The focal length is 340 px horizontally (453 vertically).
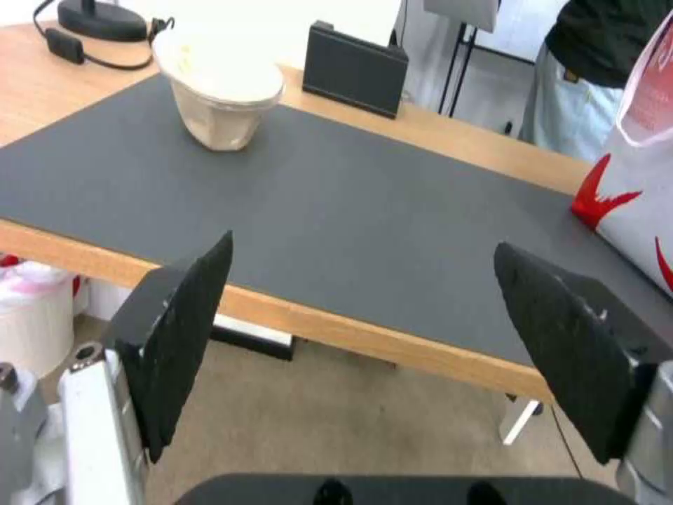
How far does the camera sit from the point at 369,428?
1231mm

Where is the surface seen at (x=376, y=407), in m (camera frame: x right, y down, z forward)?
(0.156, 0.431, 1.295)

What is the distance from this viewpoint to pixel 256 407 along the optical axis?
3.915 feet

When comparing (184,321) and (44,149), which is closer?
(184,321)

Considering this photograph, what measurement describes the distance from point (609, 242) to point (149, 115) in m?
0.647

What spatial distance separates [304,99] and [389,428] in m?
0.955

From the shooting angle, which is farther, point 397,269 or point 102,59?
point 102,59

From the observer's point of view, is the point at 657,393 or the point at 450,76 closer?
the point at 657,393

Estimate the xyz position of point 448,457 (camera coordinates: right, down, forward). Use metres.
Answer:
(0.403, 0.542, 1.216)

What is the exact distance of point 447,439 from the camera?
1.268 meters

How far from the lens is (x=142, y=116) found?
16.66 inches

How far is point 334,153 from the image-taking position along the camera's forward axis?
49.5cm

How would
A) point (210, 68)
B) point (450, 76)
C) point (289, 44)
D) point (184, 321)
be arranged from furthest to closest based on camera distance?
point (450, 76), point (289, 44), point (210, 68), point (184, 321)

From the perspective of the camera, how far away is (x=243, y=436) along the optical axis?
1.119 meters

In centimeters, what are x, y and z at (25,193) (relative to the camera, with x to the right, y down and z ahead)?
(-25.2, -3.8, 27.5)

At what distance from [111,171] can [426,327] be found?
1.035ft

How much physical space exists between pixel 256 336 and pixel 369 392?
18.44 inches

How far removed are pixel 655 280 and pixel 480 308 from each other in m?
0.287

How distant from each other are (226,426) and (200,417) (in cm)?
8.8

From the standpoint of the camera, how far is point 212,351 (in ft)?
4.249

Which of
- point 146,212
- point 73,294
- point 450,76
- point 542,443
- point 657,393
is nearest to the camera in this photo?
point 657,393

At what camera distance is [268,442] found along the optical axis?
1123 millimetres

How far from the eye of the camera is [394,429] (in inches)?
49.12
